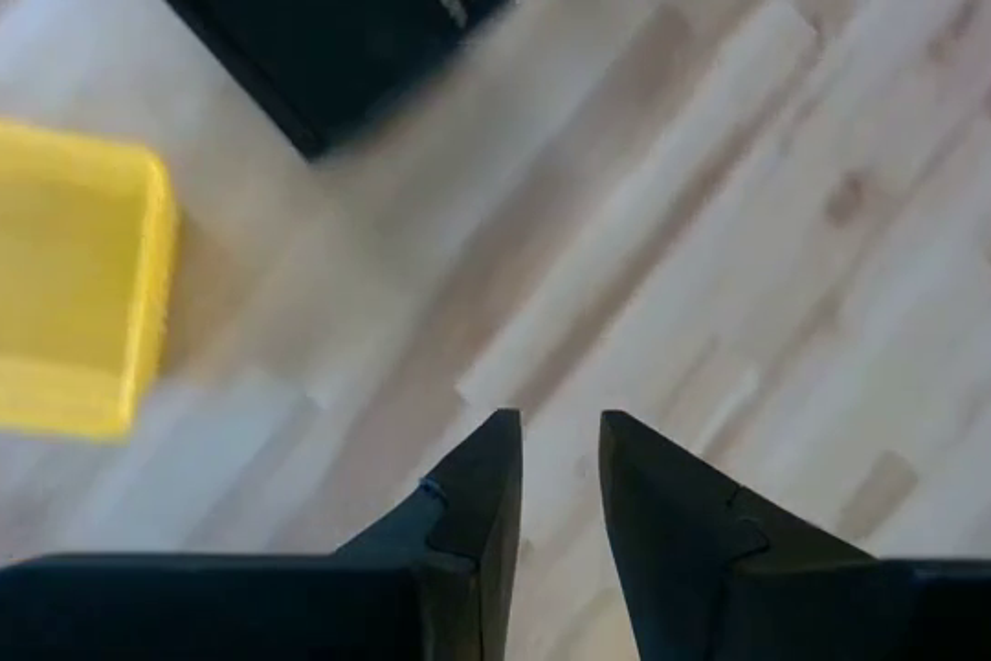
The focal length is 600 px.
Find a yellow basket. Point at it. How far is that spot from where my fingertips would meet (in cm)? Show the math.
Where the fingertips would meet: at (571, 440), depth ~ 11.0 cm
Yellow basket: at (48, 202), depth ~ 27.0 cm
Forward = object depth - fingertip depth = 27.0 - 11.0 = 16.0 cm
Right of the fingertips ~ -22.5 cm
Down from the fingertips ~ -8.0 cm
Total distance = sqrt(forward**2 + right**2 + down**2) = sqrt(16.0**2 + (-22.5)**2 + (-8.0)**2) = 28.7 cm
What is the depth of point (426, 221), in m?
0.30
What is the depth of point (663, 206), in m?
0.32
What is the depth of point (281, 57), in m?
0.28
